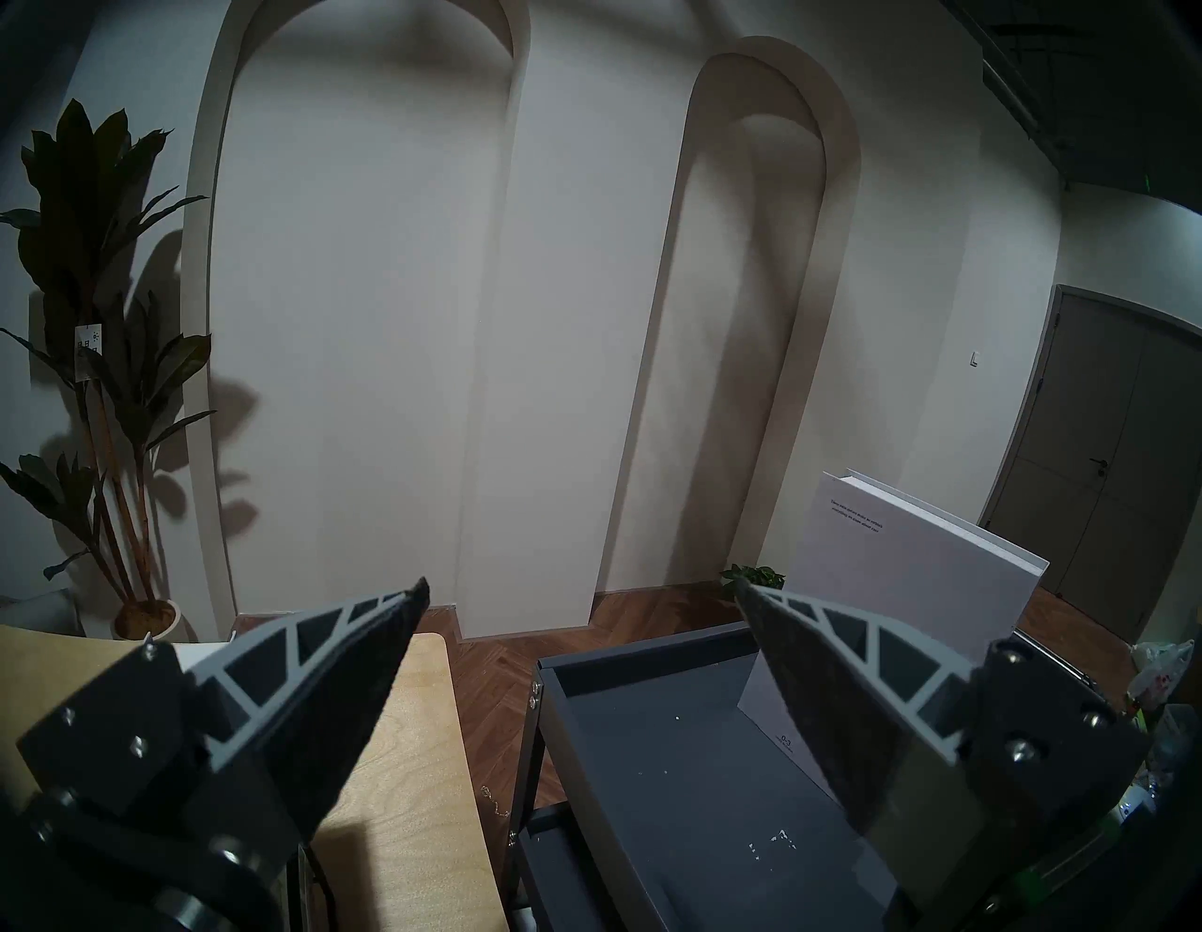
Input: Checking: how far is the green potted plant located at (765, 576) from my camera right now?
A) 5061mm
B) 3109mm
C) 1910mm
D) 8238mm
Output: C
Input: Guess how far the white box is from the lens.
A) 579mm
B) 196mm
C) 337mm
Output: C
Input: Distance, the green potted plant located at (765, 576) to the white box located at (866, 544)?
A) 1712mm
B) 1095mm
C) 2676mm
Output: A
